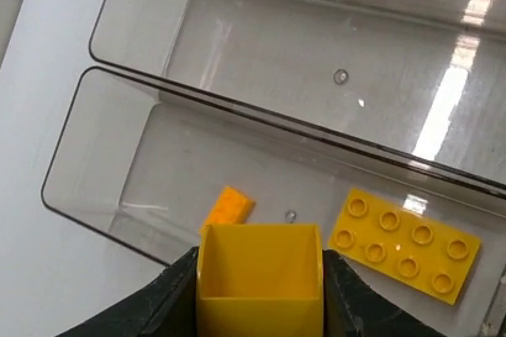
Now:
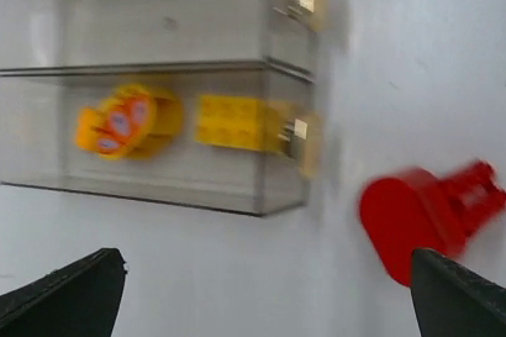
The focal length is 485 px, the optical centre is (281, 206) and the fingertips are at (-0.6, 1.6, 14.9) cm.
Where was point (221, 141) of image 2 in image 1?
[370, 261]
